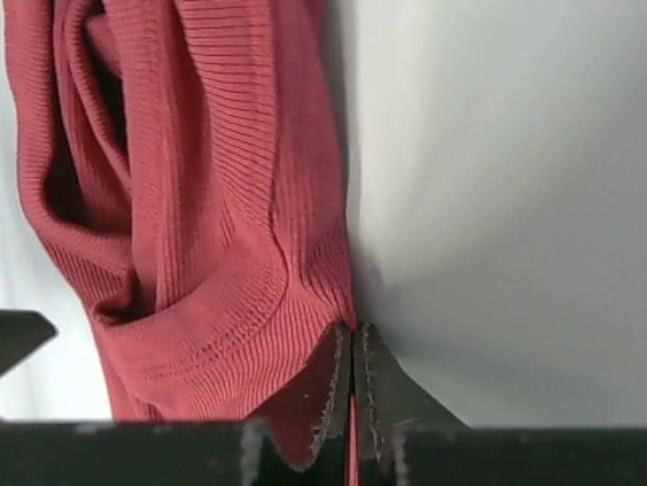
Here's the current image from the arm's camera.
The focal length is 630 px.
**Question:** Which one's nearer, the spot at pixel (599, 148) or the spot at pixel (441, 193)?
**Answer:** The spot at pixel (599, 148)

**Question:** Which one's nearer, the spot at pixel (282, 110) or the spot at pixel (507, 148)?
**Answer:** The spot at pixel (507, 148)

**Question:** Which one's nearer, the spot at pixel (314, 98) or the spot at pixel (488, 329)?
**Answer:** The spot at pixel (488, 329)

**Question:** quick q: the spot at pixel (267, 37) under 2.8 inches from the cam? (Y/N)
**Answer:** N

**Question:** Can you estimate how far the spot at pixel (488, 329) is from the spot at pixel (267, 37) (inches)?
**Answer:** 3.6 inches

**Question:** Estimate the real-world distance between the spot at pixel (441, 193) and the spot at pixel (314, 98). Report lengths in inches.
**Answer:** 1.8 inches

